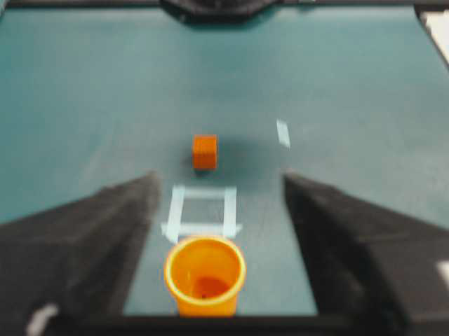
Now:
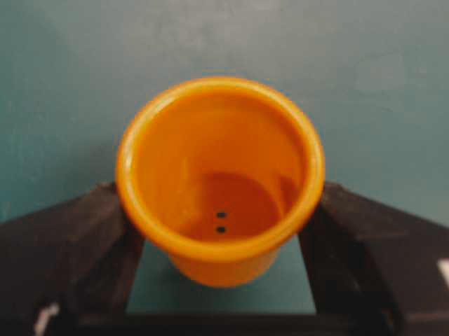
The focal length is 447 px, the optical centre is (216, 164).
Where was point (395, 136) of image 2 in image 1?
out of view
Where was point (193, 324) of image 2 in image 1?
on the gripper
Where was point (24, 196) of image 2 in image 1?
out of view
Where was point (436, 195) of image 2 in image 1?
out of view
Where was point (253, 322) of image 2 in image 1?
on the gripper
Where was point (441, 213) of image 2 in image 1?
out of view
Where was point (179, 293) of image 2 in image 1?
out of view
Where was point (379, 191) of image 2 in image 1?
out of view
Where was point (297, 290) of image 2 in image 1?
out of view
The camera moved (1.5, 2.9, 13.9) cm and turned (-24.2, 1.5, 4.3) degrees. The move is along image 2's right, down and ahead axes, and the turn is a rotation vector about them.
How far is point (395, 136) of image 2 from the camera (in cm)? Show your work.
In image 1: out of view, so can't triangulate
Depth ≈ 20.4 cm
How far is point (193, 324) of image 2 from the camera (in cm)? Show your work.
In image 1: it moves with the camera, so can't triangulate
Depth ≈ 7.6 cm
